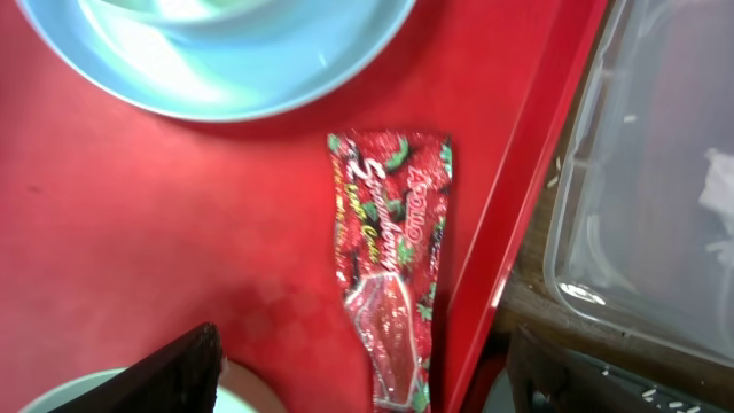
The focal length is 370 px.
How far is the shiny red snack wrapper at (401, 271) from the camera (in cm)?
17.0
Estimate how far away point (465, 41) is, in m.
0.185
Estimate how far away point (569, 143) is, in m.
0.178
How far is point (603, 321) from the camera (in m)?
0.177
